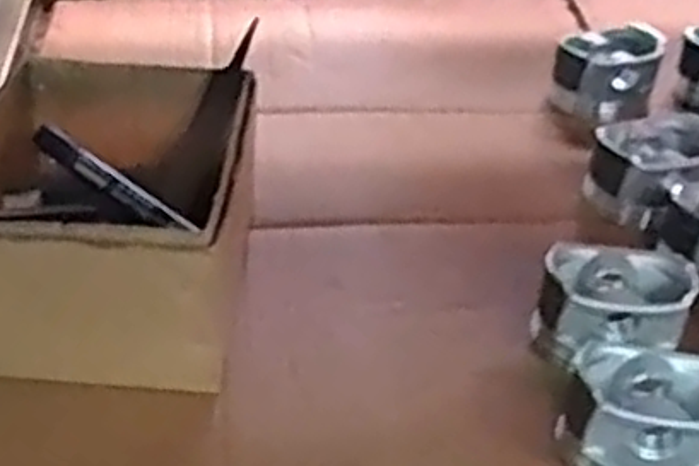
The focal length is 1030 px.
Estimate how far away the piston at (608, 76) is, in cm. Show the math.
Edge pixels: (551, 75), (657, 75)
Actual size ~ 8.1 cm
Size in pixels = 657 - 551 = 106 px
Distance from the camera = focal length * actual size / size in pixels = 1030 * 8.1 / 106 = 78.7 cm
